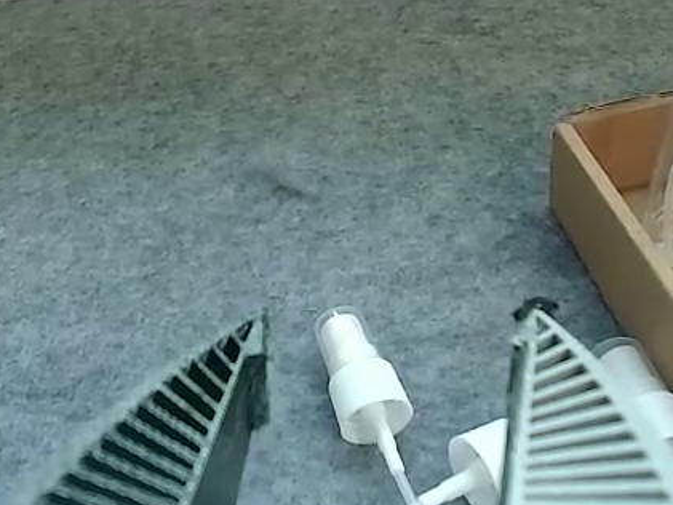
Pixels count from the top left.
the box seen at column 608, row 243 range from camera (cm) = 24.0
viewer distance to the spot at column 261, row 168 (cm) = 32.1
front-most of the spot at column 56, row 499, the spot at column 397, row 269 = spot at column 56, row 499
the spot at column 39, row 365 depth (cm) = 25.9
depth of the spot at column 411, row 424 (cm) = 23.2
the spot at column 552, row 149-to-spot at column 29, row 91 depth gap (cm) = 11.5
